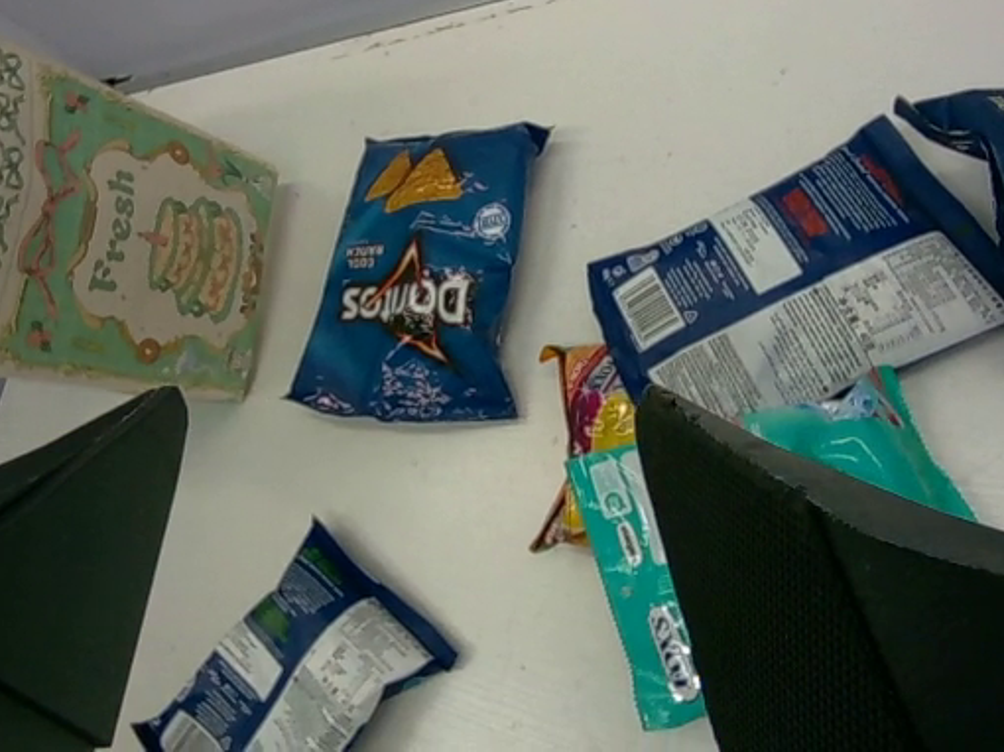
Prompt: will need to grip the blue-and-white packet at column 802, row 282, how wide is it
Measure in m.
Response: Somewhere near 0.111 m.

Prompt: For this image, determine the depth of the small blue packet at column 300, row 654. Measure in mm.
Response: Looks like 467 mm.

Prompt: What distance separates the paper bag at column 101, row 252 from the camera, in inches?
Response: The depth is 20.6 in.

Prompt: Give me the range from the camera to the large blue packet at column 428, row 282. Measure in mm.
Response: 520 mm from the camera.

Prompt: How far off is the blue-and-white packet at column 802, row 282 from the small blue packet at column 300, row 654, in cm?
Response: Best guess: 35.7 cm.

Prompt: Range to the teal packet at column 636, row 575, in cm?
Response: Roughly 39.1 cm from the viewpoint.

